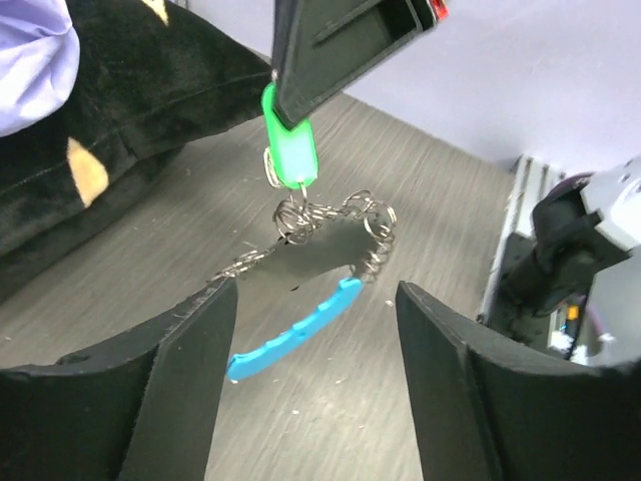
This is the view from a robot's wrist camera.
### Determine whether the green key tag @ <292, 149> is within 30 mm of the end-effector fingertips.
No

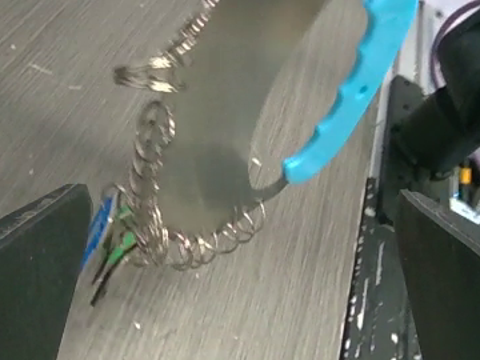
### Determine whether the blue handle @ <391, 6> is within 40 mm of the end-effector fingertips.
No

